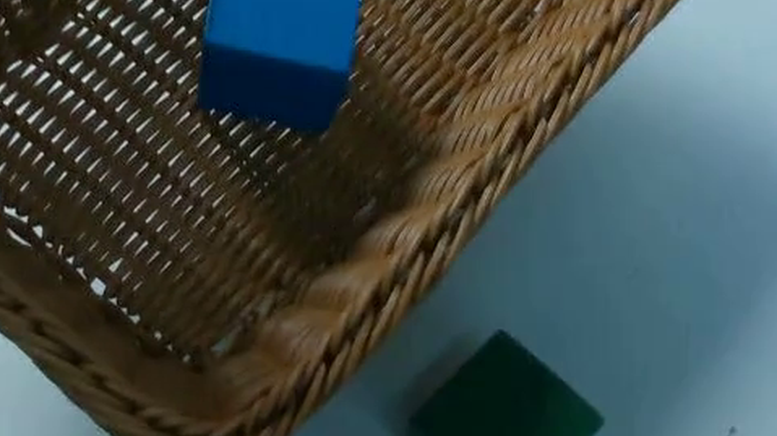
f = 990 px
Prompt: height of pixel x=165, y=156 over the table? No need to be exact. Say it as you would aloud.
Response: Six centimetres

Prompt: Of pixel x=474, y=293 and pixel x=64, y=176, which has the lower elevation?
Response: Pixel x=474, y=293

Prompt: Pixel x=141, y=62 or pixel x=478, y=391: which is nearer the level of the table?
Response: Pixel x=478, y=391

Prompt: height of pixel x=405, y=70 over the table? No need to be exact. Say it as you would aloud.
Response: Six centimetres

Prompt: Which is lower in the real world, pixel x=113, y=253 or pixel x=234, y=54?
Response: Pixel x=113, y=253

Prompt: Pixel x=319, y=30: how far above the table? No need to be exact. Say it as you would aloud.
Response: Seventeen centimetres

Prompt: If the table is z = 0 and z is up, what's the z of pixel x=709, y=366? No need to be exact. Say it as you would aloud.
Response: Zero centimetres

